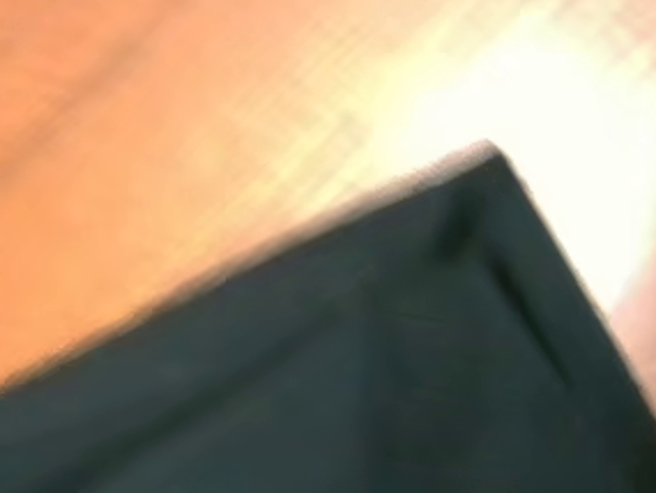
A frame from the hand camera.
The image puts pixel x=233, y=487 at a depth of 27 centimeters.
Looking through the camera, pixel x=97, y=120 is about 29 centimeters away.
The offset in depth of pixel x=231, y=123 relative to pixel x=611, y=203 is 4 centimeters.
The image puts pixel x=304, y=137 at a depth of 26 centimeters.
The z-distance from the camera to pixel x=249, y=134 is 27 centimeters.
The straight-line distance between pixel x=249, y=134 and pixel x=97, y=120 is 7 centimeters.
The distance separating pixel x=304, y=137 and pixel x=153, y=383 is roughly 11 centimeters.
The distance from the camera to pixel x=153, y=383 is 28 centimeters.
